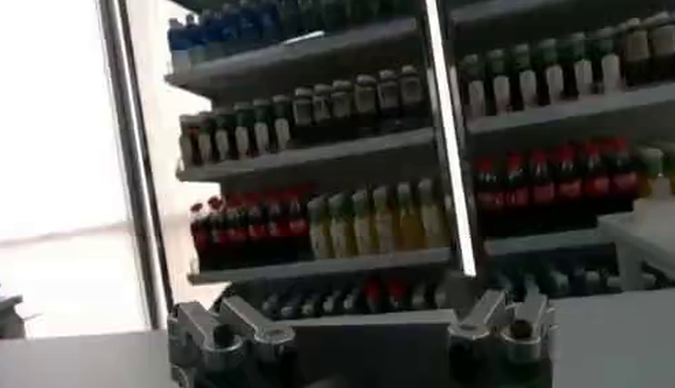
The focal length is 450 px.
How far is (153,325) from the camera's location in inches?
92.16

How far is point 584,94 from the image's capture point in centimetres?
126.3

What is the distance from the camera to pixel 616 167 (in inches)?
48.33

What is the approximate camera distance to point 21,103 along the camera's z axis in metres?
2.553

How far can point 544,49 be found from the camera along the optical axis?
1286 mm

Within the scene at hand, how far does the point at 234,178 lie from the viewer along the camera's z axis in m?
1.858

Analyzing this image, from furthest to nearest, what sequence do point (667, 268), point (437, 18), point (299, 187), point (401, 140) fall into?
point (299, 187)
point (401, 140)
point (437, 18)
point (667, 268)

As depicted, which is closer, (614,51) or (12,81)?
(614,51)

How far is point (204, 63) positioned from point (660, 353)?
1.492 metres

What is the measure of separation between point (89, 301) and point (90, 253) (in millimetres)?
270

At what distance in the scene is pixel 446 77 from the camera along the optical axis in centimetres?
120.7

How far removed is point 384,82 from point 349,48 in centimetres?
17.4

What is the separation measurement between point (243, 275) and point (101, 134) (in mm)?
1432

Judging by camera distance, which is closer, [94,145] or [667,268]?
[667,268]

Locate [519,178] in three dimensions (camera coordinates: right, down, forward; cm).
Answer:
(53.0, -4.6, 130.3)

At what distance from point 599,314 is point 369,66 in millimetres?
1275

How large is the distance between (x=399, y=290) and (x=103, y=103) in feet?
6.240

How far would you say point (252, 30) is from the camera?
1538mm

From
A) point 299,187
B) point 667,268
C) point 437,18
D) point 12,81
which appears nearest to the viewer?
point 667,268

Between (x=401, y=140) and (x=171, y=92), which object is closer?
(x=401, y=140)

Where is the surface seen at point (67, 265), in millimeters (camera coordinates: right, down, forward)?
(-1508, 400, 2546)

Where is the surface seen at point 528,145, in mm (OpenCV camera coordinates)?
(655, -166, 1537)

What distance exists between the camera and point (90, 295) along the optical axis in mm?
2513
